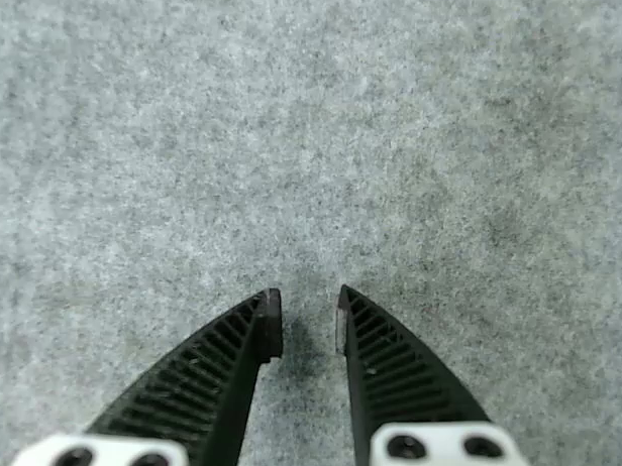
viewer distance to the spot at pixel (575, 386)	14.0cm
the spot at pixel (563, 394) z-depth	14.0cm
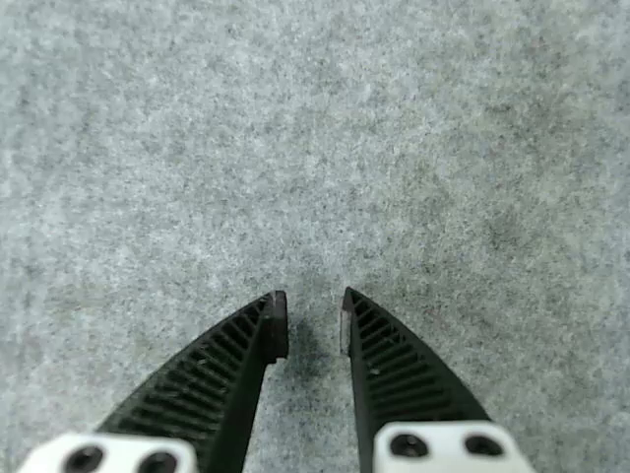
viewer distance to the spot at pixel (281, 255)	14.1cm
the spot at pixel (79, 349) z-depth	14.1cm
